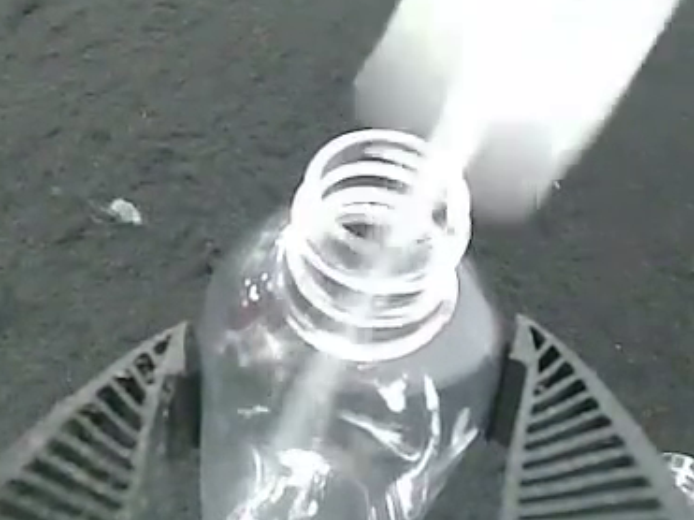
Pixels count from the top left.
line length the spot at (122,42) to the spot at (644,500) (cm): 28.2
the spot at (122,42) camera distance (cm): 32.5
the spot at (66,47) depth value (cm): 32.0
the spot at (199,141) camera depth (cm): 30.4
